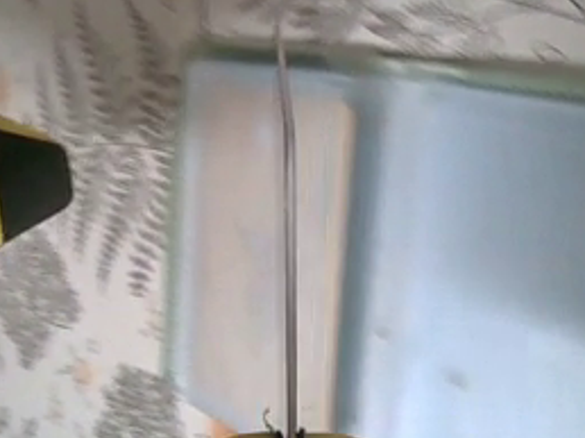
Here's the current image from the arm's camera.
Of the spot at x=461, y=287 and the spot at x=205, y=232, the one with the larger depth is the spot at x=205, y=232.
Out of the spot at x=298, y=66 and the spot at x=515, y=386, closest to the camera is the spot at x=515, y=386.
The distance between the lens and the spot at x=357, y=409 is 21.3 cm.
The spot at x=66, y=10 sits 31.4 cm from the camera.
Measured from the camera, the spot at x=304, y=389 is 22.6 cm away.
